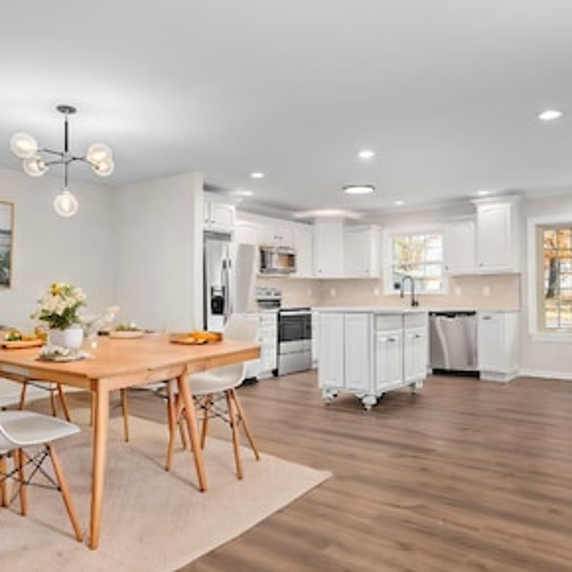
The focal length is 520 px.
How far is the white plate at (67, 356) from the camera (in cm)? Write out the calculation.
Edges: (39, 355), (90, 356)
Real size ≈ 26.7 cm
Size in pixels = √((90 − 39)² + (356 − 355)²) = 51 px
Distance = focal length × real size ÷ size in pixels = 520 × 26.7 ÷ 51 = 272.2 cm
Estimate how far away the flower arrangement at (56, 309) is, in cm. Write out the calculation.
Edges: (36, 306), (86, 305)
Real size ≈ 27.2 cm
Size in pixels = √((86 − 36)² + (306 − 305)²) = 50 px
Distance = focal length × real size ÷ size in pixels = 520 × 27.2 ÷ 50 = 282.9 cm
